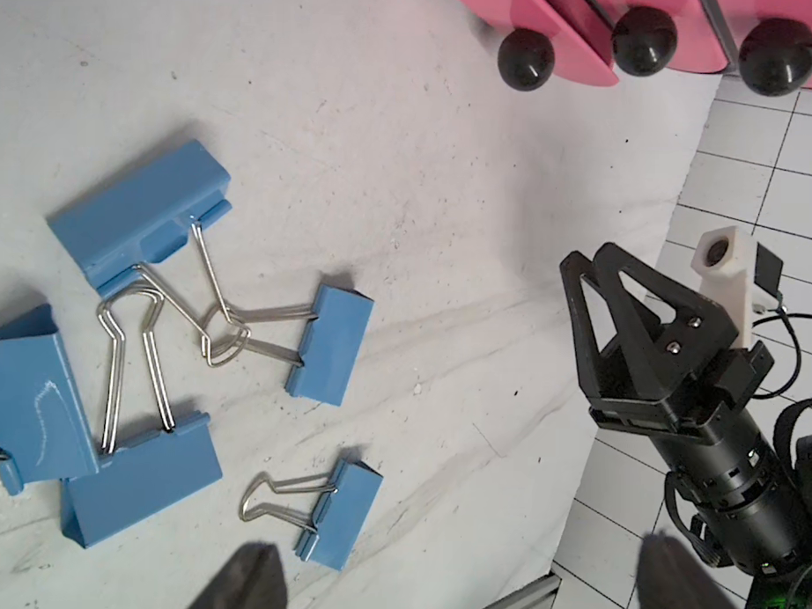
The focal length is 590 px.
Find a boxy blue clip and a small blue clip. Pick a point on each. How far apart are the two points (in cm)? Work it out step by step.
Boxy blue clip: pixel (335, 523), depth ≈ 33.3 cm
Small blue clip: pixel (124, 230), depth ≈ 18.8 cm
Gap across the image ≈ 16.1 cm
Depth gap = 33.3 - 18.8 = 14.5 cm
Distance = sqrt(gap across the image^2 + depth gap^2) = sqrt(16.1^2 + 14.5^2) = 21.7 cm
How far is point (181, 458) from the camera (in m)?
0.230
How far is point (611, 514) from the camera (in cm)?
80.4
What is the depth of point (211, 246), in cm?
23.2
